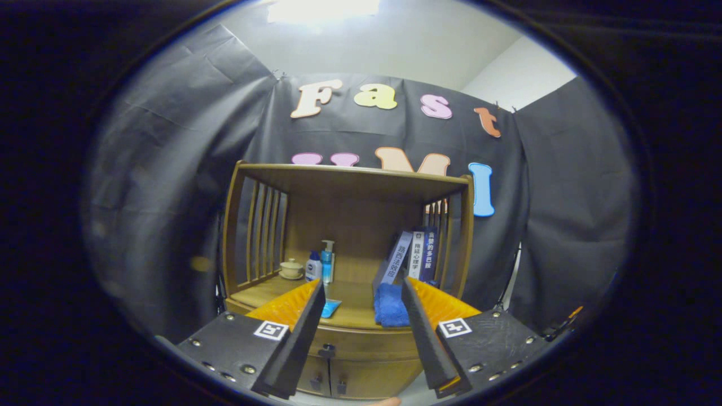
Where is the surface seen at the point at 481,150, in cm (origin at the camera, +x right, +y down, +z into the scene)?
(61.6, -36.5, 79.7)

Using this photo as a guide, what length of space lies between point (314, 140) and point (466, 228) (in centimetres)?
76.7

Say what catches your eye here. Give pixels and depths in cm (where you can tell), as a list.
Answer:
- wooden cabinet [344, 230]: 68.2 cm
- flat blue packet [331, 307]: 39.3 cm
- folded blue cloth [390, 307]: 33.9 cm
- small lidded cup [291, 269]: 57.0 cm
- small dark knob [328, 351]

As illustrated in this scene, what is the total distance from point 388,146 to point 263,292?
80.8cm

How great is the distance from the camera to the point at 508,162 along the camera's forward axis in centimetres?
78.9

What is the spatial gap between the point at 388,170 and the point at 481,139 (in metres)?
0.828

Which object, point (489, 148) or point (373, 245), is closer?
point (373, 245)

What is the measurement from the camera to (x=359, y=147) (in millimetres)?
784

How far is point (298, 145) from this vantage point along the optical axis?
31.10 inches

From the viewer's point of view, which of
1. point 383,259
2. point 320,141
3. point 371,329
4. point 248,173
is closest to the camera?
point 371,329

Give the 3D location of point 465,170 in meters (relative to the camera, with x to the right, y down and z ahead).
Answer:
(0.476, -0.224, 0.782)

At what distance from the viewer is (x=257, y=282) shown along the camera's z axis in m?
0.467

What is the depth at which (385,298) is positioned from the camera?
378 mm

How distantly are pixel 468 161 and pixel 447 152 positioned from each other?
122mm

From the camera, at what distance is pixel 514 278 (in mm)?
745

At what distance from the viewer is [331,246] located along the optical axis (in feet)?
2.070

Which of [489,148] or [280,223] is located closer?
[280,223]

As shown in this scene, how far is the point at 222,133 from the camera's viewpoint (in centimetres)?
59.8
